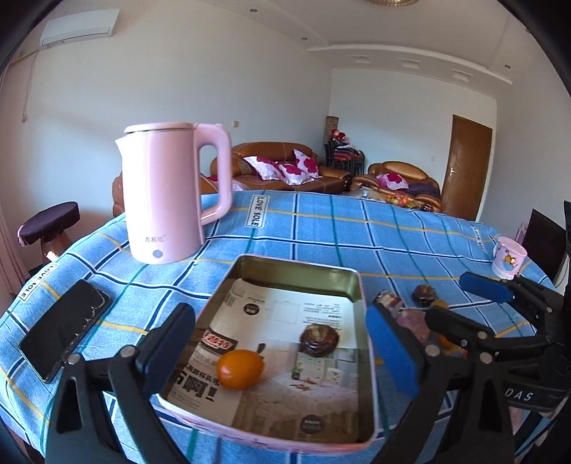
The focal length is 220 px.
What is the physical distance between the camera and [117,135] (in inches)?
55.68

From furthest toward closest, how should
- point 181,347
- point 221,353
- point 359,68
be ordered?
point 359,68 → point 221,353 → point 181,347

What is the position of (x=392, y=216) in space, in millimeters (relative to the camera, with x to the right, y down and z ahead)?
(262, -65, 453)

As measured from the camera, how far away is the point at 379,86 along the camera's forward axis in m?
3.139

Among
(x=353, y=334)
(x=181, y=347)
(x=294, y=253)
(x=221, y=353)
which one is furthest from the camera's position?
(x=294, y=253)

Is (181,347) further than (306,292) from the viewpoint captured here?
No

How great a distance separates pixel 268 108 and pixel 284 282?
3218mm

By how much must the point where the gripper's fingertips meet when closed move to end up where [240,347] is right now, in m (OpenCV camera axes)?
(-0.038, 0.066, 0.063)

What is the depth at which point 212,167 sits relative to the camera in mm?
2368

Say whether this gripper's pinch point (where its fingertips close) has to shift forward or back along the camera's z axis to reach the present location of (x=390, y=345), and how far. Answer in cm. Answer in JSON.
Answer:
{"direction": "back", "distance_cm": 4.8}

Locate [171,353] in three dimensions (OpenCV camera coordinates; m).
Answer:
(-0.047, 0.048, 0.078)

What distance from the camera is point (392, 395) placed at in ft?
0.474

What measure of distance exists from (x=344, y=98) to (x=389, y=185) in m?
2.267

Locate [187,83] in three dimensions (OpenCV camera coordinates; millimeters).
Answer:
(-986, -1728, 1720)

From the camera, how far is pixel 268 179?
87.73 inches

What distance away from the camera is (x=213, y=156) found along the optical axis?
2.386 meters

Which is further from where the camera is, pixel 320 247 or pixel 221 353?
pixel 320 247

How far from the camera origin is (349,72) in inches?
131.53

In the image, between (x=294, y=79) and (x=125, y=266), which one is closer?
(x=125, y=266)

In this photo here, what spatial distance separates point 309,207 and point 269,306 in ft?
0.871

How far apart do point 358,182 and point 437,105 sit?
94.73 inches

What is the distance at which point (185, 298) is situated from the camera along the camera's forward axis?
0.241 meters

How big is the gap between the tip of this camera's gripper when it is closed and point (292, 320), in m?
0.115

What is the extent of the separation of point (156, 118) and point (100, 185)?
33.67 inches

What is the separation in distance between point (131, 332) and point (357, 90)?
4.909 metres

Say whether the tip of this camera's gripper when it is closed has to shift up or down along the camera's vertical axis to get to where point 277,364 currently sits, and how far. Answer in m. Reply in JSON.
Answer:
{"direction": "down", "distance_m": 0.077}

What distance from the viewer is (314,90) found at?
3374 millimetres
